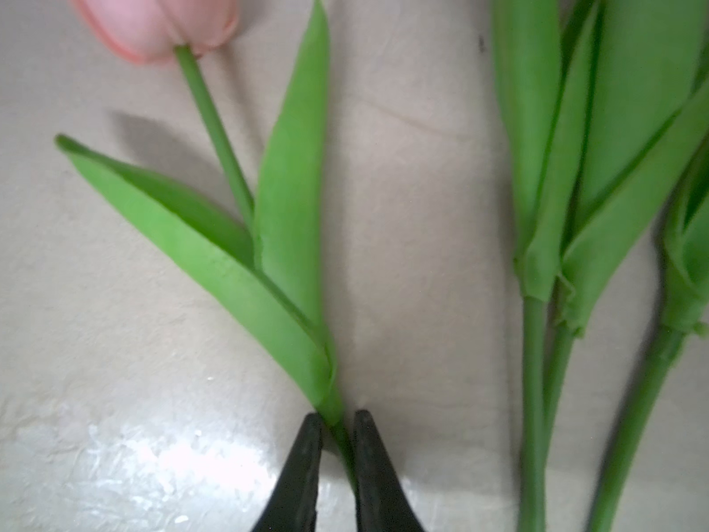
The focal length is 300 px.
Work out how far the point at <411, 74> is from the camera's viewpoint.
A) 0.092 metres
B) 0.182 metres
A
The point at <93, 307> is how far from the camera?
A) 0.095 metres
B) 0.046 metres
A
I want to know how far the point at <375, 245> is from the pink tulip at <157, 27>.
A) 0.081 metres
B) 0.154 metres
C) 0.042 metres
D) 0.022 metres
A
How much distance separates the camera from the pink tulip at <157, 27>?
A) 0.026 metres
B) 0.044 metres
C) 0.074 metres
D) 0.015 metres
C
